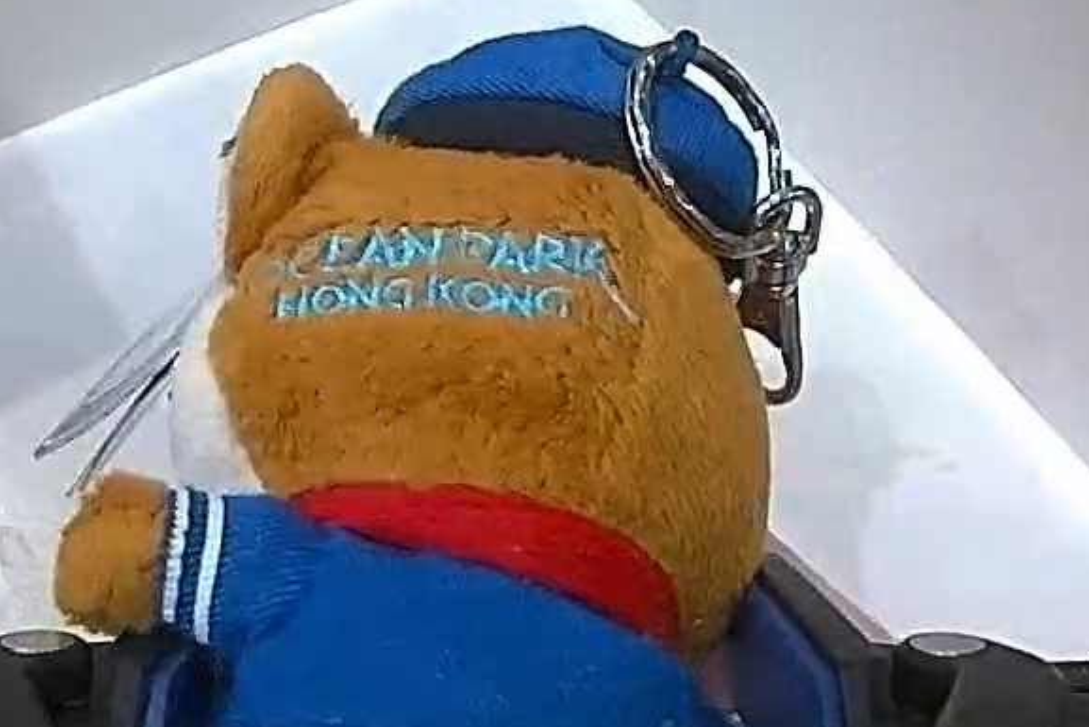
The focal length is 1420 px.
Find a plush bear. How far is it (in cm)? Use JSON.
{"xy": [459, 535], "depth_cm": 11.3}
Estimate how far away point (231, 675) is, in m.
0.107
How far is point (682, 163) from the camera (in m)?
0.144
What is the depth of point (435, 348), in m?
0.122
